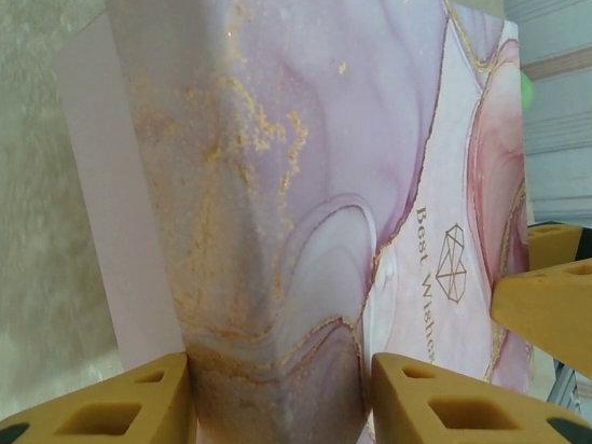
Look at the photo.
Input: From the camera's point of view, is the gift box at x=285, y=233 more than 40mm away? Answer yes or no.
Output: Yes
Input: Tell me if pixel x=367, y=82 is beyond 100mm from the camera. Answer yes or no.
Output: No
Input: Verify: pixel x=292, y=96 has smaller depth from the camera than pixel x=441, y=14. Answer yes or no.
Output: Yes
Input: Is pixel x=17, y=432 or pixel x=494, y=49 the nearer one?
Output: Between pixel x=17, y=432 and pixel x=494, y=49, the lens is nearest to pixel x=17, y=432.
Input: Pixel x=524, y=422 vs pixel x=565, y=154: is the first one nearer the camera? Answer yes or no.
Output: Yes
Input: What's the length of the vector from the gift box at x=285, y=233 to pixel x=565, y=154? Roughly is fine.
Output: The gift box at x=285, y=233 and pixel x=565, y=154 are 689mm apart.
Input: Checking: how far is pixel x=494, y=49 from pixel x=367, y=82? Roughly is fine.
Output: As the crow flies, pixel x=494, y=49 to pixel x=367, y=82 is 76mm.
